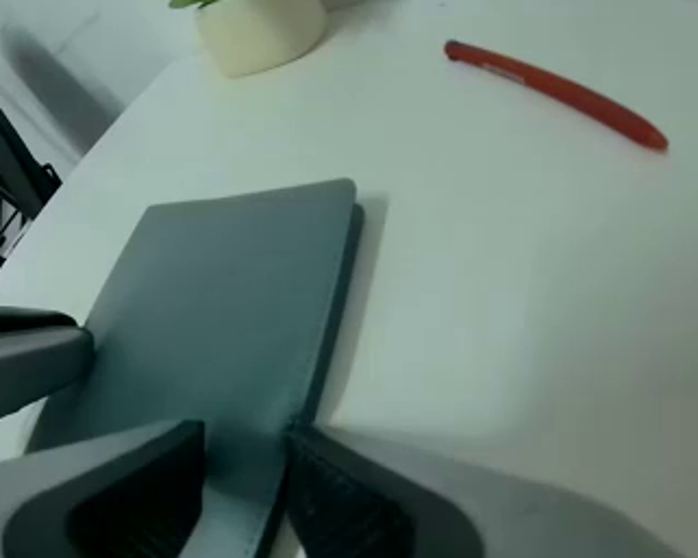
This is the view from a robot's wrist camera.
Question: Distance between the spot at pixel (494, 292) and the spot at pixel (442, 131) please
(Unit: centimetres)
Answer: I'd say 9.8 cm.

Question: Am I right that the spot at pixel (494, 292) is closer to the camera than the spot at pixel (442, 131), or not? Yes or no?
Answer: Yes.

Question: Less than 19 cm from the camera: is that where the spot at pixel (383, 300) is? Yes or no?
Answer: Yes.

